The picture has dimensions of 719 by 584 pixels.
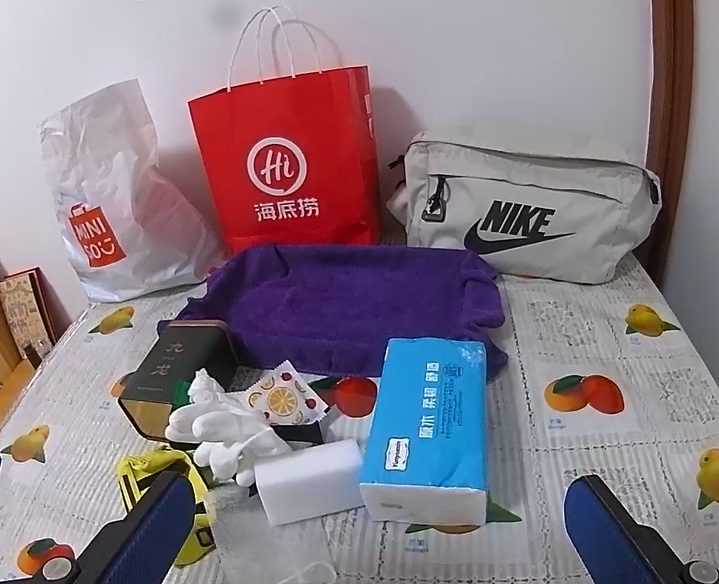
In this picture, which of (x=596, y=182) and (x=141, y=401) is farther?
(x=596, y=182)

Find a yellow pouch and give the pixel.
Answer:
(159, 472)

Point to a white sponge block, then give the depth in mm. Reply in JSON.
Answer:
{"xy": [308, 483], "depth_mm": 286}

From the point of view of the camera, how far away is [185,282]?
631 mm

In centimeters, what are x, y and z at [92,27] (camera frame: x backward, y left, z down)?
(-56.5, 47.3, -49.0)

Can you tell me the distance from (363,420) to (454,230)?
289 millimetres

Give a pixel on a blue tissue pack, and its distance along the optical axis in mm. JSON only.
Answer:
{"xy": [432, 429], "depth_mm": 298}

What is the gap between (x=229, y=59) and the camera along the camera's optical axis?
0.61 meters

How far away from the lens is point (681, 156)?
0.56 metres

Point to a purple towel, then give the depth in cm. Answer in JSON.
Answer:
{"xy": [350, 302], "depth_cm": 54.5}

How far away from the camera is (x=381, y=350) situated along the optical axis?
41.8cm

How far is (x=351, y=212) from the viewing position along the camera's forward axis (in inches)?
23.33

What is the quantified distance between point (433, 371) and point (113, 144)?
0.50 metres

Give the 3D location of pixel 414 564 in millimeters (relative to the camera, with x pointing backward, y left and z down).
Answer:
(-263, -38, 191)

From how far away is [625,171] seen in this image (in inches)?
19.37

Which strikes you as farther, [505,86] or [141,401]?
[505,86]

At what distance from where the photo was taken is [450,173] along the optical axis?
0.56 metres

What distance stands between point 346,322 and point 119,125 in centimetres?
40.5

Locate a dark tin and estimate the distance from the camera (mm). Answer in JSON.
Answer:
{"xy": [173, 376], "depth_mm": 377}

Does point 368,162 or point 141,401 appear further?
point 368,162

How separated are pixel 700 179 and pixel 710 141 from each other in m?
0.07

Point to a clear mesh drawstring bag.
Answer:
(273, 550)

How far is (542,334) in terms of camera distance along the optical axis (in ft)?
1.50
